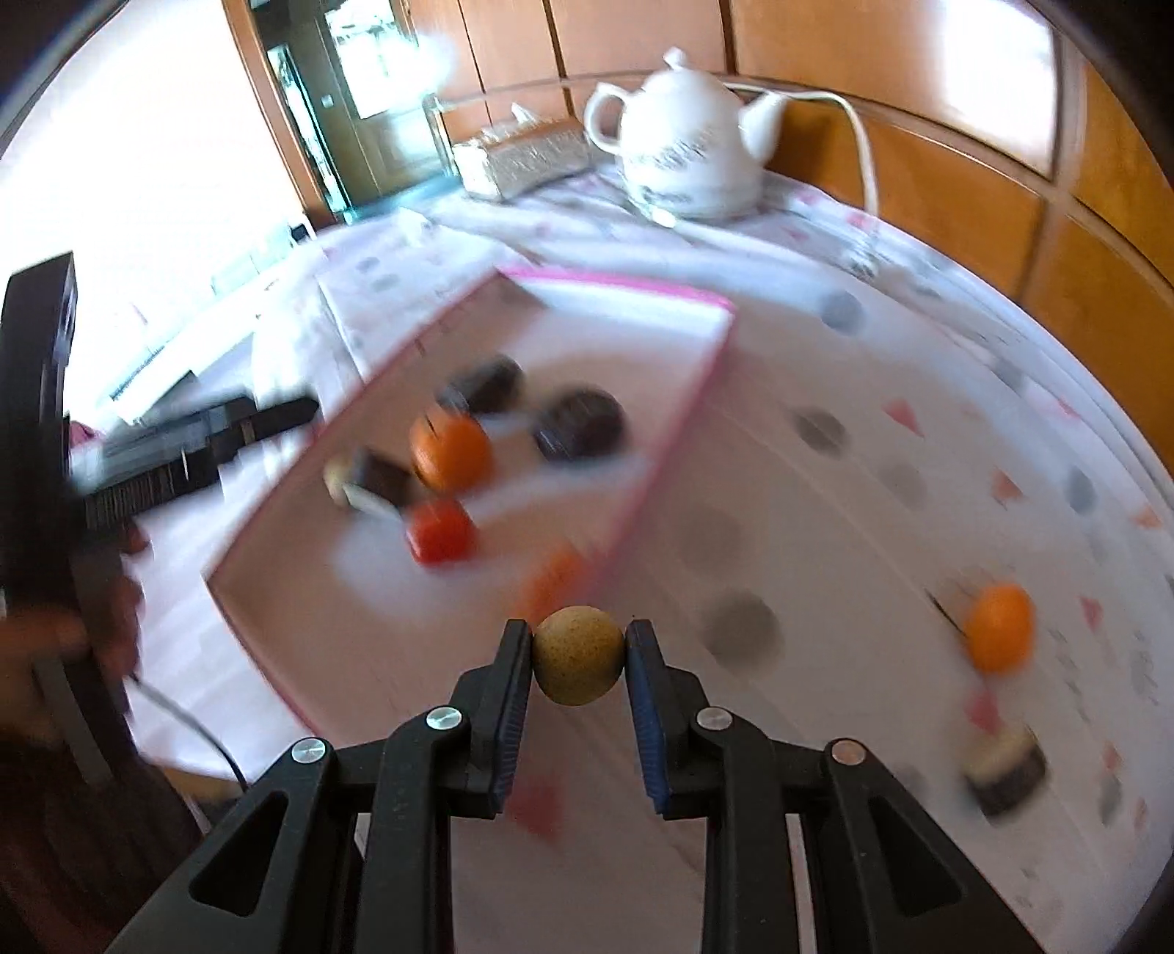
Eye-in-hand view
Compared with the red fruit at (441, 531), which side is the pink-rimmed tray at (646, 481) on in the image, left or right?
Right

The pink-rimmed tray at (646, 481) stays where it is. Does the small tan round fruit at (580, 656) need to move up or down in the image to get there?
Up

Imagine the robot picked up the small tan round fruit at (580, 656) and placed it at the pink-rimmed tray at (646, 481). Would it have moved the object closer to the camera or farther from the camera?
Farther

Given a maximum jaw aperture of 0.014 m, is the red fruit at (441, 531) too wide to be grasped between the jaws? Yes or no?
Yes

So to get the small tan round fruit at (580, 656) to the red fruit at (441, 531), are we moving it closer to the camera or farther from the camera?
Farther

